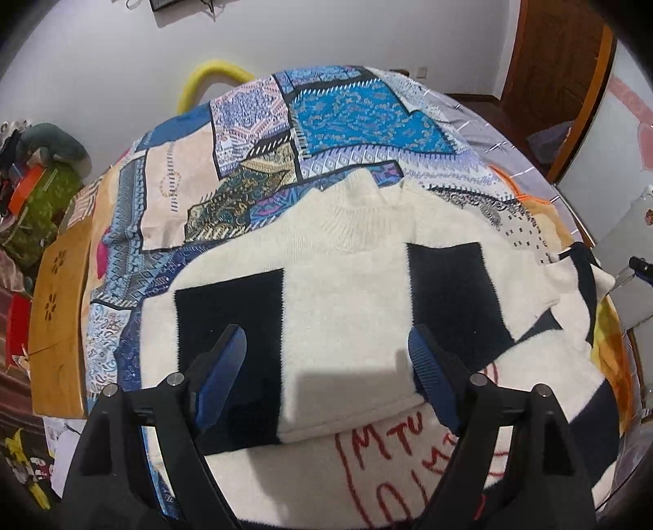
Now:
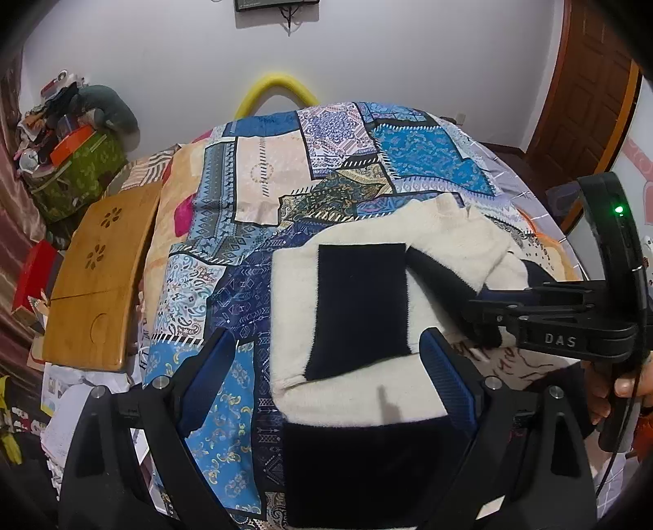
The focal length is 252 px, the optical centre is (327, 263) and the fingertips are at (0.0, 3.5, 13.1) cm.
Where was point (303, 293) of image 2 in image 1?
[165, 357]
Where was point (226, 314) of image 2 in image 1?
[131, 367]
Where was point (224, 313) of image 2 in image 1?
[129, 366]
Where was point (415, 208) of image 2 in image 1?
[310, 203]
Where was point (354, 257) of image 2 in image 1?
[214, 301]
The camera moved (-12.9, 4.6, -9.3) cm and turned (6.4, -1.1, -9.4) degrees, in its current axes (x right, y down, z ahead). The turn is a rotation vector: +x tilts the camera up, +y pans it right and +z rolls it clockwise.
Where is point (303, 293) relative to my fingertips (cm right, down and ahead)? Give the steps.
Same point in image 1: (165, 357)
Lens distortion: too large to triangulate
Depth ≈ 26.6 cm
Right of the camera = (x - centre x) * depth / focal length = (303 - 327) * 26.6 / 252 = -2.5 cm
Down from the camera = (y - centre y) * depth / focal length = (293 - 263) * 26.6 / 252 = 3.2 cm
From the fingertips = (right, down, depth) - fingertips = (-2.5, 3.2, 26.6) - (0.0, 3.5, 13.1) = (-2.5, -0.3, 13.5) cm
Would the fingertips close on that exact spot? no
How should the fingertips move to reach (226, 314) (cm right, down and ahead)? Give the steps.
Same point in image 1: (131, 367)
Lens distortion: too large to triangulate
Depth ≈ 30.8 cm
Right of the camera ≈ -13.2 cm
Down from the camera ≈ 6.7 cm
From the fingertips = (right, down, depth) - fingertips = (-13.2, 6.7, 30.8) - (0.0, 3.5, 13.1) = (-13.2, 3.2, 17.7) cm
Would the fingertips close on that exact spot? no
